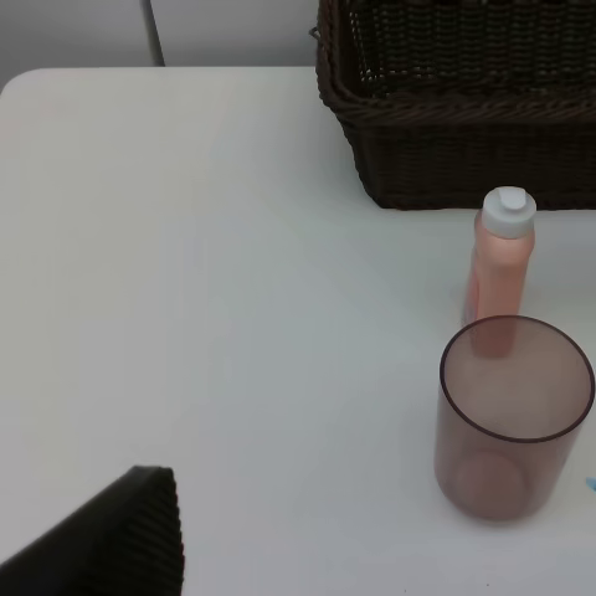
Prompt: Rotate the picture 90 degrees anticlockwise: which edge, bottom or top, is the cup now closer to?
(1) top
(2) bottom
Response: 1

Prompt: Would a line sliding down from the top of the photo reach the pink bottle located at column 502, row 267 before the cup?
(1) yes
(2) no
Response: 1

Prompt: Is the strip of image to the left of the cup wider than the strip to its right?
(1) no
(2) yes
Response: 2

Prompt: As a diptych made by cutting this image in two, which panel shows the pink bottle located at column 502, row 267, right or left?
(1) right
(2) left
Response: 1

